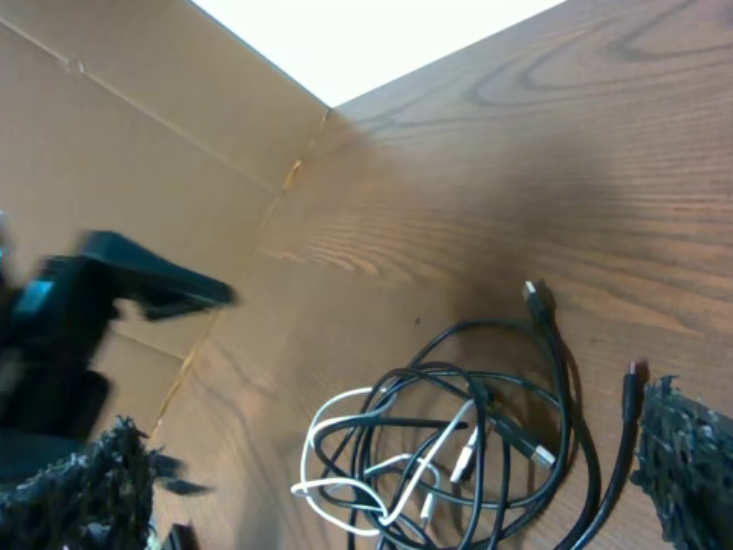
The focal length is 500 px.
**Question:** Quick one: the spot at (614, 442) nearer the lens than the spot at (344, 318)? True or false?
**Answer:** true

**Question:** From where this photo was taken, how far away is the spot at (107, 155)? Tell me briefly.
**Answer:** About 86.7cm.

**Question:** If I'm looking through this camera, how far away is the spot at (545, 168)? Answer in a sentence.
**Answer:** It's about 42.3cm away.

**Question:** Next: the spot at (396, 187) or the spot at (300, 58), which is closer to the camera? Answer in a sentence.
**Answer:** That's the spot at (396, 187).

**Question:** Find the depth of the spot at (442, 193). Tell me briefly.
**Answer:** Roughly 53.7cm from the viewpoint.

